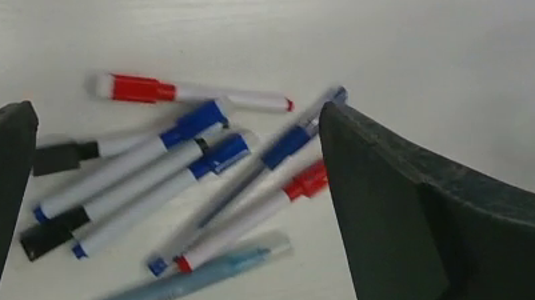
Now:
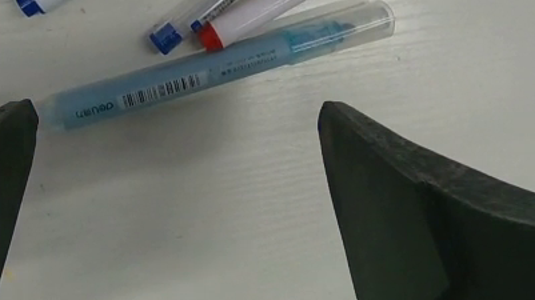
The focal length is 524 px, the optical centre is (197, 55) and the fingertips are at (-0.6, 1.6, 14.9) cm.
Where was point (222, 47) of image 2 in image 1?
[191, 270]
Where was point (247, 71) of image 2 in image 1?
[207, 283]
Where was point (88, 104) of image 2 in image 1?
out of view
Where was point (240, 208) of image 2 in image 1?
out of view
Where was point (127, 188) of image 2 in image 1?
out of view
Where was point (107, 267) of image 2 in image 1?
out of view
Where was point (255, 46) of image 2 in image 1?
[211, 267]
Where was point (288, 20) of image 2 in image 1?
[231, 249]
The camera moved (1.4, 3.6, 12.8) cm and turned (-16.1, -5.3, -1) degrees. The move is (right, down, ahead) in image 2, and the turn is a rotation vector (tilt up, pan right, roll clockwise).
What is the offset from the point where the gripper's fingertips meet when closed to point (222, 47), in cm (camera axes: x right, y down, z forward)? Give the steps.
Same point in image 1: (191, 270)
Lens distortion: small
With the camera's turn undone = (191, 270) rotated by (16.1, 5.3, 1) degrees = (236, 113)
Shift in y = 113 - 47 = 66 px
Pixels from centre = 113 - 55 = 58 px
Depth = (focal length · move down - pixels from centre · move ahead) / shift = (524 · 3.6 - 58 · 12.8) / 66 = (1886.4 - 742.4) / 66 = 1144 / 66 = 17.3 cm
Right of the camera = (x - centre x) · depth / focal length = (222 - 197) · 17.3 / 524 = 0.8 cm
Down from the camera = (y - centre y) · depth / focal length = (47 - 55) · 17.3 / 524 = -0.3 cm
From the fingertips = (right, down, depth) - fingertips = (0.8, -0.3, 17.3) - (-0.6, 1.6, 14.9) = (1.4, -1.9, 2.4) cm
Would closing now pinch that exact spot? no
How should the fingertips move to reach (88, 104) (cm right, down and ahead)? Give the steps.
Same point in image 1: out of view, so can't triangulate
Estimated depth ≈ 16.0 cm
Right of the camera = (x - centre x) · depth / focal length = (88 - 197) · 16.0 / 524 = -3.3 cm
Down from the camera = (y - centre y) · depth / focal length = (104 - 55) · 16.0 / 524 = 1.5 cm
From the fingertips = (right, down, depth) - fingertips = (-3.3, 1.5, 16.0) - (-0.6, 1.6, 14.9) = (-2.7, -0.1, 1.1) cm
Would closing now pinch that exact spot? maybe
